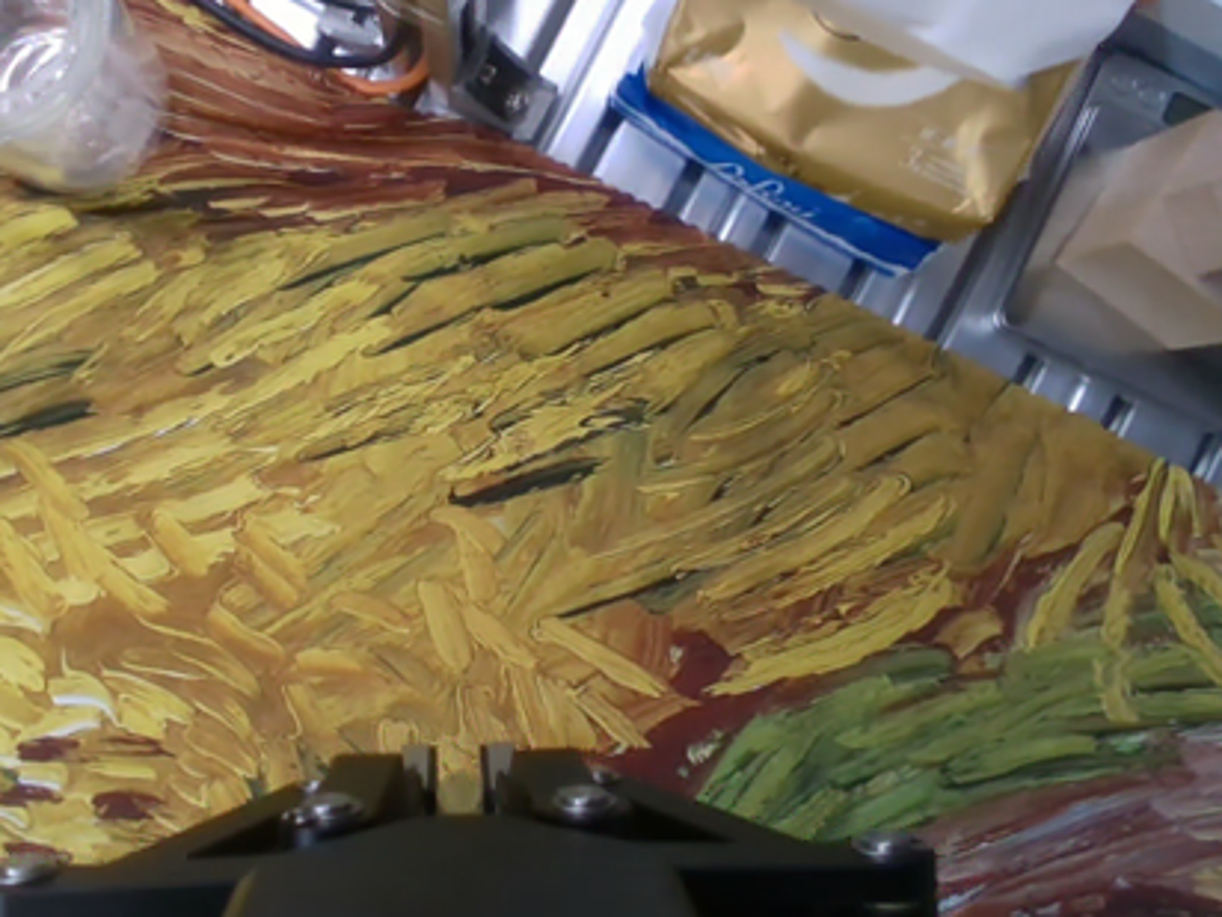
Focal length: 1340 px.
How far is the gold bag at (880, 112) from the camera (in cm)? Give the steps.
Physical span ≈ 13.4 cm
Edges: (664, 38), (1026, 162)
Apparent span = √((1026 - 664)² + (162 - 38)²) = 383 px
Depth = focal length × physical span / apparent span = 1340 × 13.4 / 383 = 46.9 cm
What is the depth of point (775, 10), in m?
0.47
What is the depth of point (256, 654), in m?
0.54
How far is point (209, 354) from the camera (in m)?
0.55
